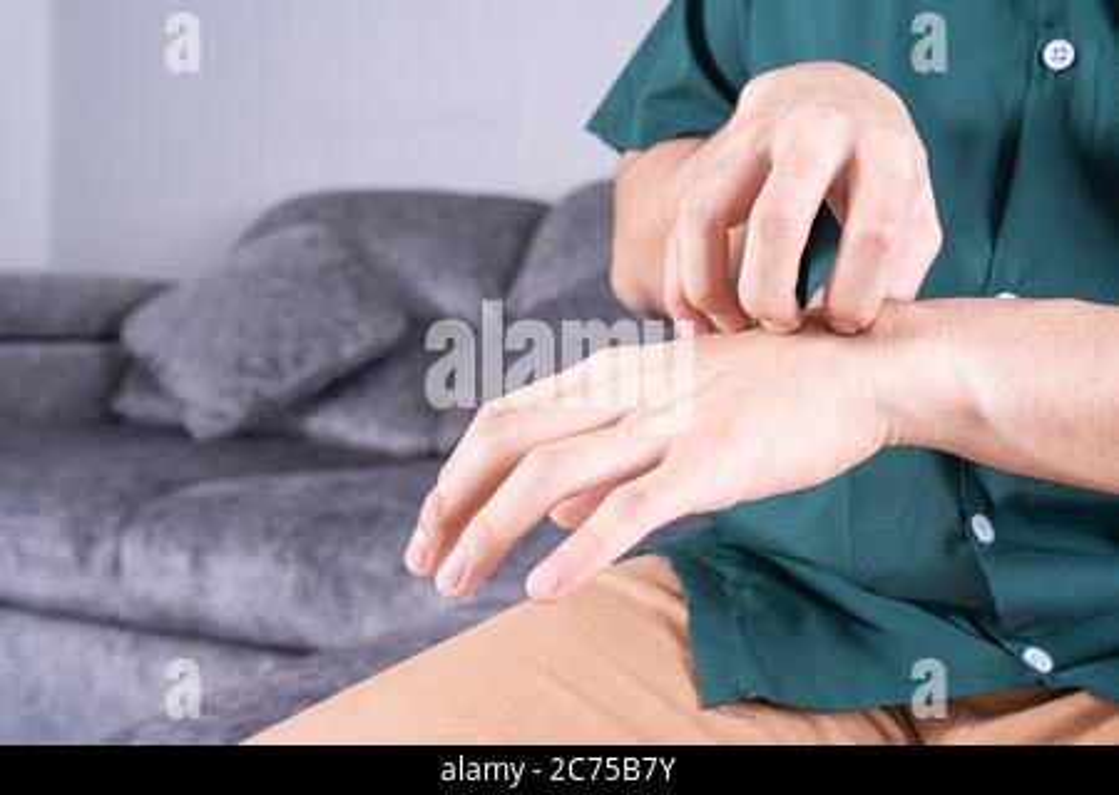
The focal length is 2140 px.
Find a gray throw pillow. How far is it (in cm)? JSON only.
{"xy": [264, 329], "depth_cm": 325.8}
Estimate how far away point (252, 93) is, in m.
4.180
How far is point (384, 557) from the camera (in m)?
2.428
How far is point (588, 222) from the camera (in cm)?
331.5
